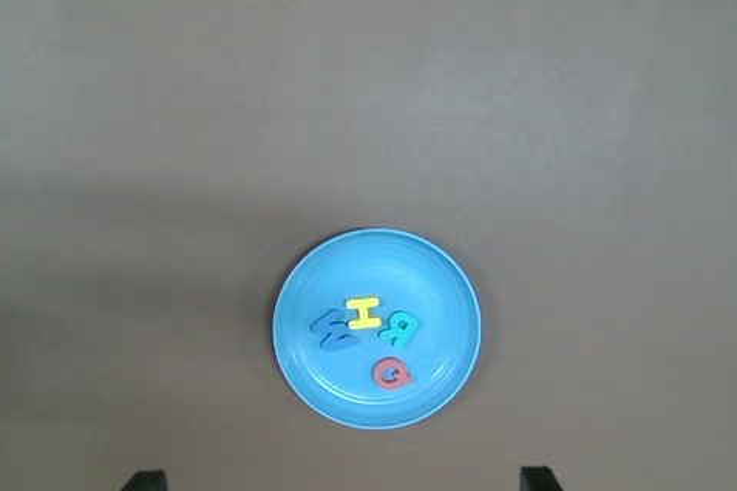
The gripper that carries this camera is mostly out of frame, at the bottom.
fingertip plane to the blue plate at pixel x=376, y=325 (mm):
409
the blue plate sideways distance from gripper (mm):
6 right
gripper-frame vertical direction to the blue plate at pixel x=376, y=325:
down
